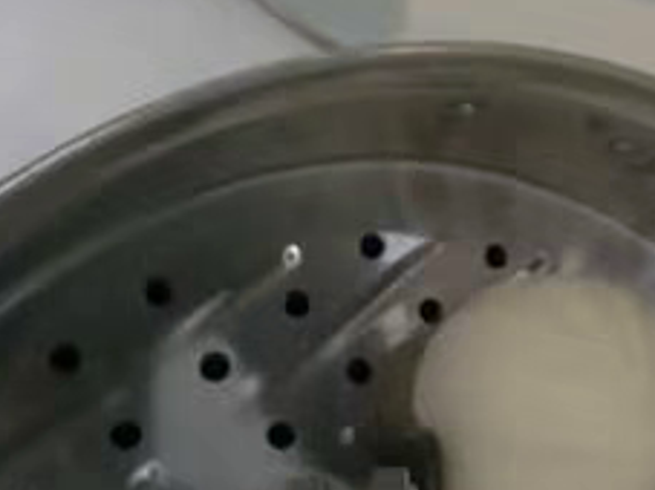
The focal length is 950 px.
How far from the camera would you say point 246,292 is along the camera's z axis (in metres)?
0.24

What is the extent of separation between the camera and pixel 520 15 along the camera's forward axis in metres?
0.23

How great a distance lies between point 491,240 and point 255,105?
81 mm

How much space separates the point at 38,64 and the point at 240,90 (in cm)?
20.6

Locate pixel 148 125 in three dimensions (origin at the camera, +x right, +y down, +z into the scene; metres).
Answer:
(-0.036, -0.025, 0.210)

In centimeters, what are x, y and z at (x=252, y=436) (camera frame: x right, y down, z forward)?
(-1.7, 4.7, 24.0)

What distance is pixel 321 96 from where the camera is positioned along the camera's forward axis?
0.698 feet

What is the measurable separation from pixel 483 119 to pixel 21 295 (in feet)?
0.39

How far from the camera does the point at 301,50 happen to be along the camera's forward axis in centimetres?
41.7

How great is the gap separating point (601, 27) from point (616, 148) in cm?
3.3

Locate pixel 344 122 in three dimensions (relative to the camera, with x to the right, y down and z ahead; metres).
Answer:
(0.005, -0.029, 0.230)

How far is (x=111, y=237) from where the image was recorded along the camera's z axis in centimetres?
23.8

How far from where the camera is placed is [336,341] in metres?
0.25

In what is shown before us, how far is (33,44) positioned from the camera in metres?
0.40

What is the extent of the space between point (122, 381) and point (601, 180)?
0.14 metres

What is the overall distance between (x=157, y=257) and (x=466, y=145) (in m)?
0.08

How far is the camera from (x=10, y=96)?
1.280ft

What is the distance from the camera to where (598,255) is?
0.27 meters
